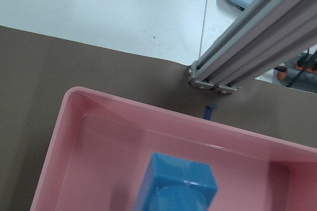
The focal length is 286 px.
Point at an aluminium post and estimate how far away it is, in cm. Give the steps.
Position in the image: (260, 36)
Endpoints: (246, 8), (295, 55)
Span in the image = sqrt((295 - 246)**2 + (55 - 8)**2) = 68 px
True span ~ 6.7 cm
Depth = focal length * true span / span in the image = 286 * 6.7 / 68 = 28.2 cm
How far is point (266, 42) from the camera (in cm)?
26.0
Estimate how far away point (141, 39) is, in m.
0.540
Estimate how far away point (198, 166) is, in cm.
21.8
